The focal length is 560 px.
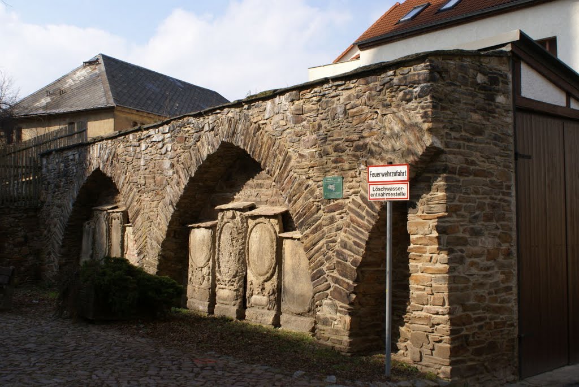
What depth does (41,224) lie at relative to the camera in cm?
1436

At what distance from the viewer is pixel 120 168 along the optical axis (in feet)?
38.1

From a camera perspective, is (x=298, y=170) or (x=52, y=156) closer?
(x=298, y=170)

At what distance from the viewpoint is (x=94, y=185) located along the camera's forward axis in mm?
12891

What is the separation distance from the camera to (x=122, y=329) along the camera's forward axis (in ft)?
25.8

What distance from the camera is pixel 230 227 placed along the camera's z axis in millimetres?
9109

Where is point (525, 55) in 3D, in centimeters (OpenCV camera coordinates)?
(280, -164, 661)

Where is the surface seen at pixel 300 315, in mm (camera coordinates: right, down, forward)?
(154, 1711, 7805)

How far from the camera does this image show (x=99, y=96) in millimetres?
22047

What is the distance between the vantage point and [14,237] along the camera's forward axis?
13930 millimetres

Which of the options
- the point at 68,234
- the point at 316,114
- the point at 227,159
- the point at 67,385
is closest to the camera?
the point at 67,385

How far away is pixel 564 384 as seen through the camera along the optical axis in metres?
6.26

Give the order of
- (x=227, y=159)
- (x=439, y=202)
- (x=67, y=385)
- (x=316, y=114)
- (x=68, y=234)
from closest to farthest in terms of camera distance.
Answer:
(x=67, y=385) < (x=439, y=202) < (x=316, y=114) < (x=227, y=159) < (x=68, y=234)

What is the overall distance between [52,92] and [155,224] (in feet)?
54.1

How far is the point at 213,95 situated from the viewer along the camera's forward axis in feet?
97.9

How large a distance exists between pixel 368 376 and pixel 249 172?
180 inches

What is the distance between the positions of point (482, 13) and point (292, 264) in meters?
9.10

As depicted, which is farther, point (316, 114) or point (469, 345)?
point (316, 114)

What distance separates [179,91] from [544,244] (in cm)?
2194

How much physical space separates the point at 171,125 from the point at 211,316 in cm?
356

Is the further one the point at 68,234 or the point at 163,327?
the point at 68,234

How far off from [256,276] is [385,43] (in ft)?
32.5

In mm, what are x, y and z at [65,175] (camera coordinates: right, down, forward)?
(-5467, -442, 13617)
